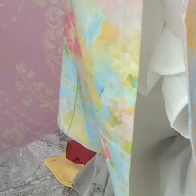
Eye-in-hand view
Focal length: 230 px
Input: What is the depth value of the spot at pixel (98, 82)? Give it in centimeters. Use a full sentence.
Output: The spot at pixel (98, 82) appears at a camera distance of 19.3cm.
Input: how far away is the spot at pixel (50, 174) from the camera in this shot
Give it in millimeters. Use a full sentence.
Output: The spot at pixel (50, 174) lies at roughly 488mm from the camera.
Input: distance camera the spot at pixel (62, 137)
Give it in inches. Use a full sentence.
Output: The z-distance from the camera to the spot at pixel (62, 137) is 23.1in.
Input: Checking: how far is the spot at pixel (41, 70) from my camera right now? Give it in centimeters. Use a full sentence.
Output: The distance from the camera to the spot at pixel (41, 70) is 63.4cm.
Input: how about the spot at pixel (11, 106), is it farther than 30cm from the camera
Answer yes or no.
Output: yes
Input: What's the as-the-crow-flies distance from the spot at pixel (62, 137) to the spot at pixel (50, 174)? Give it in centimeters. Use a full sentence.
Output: A string stretched from the spot at pixel (62, 137) to the spot at pixel (50, 174) would measure 11.3cm.
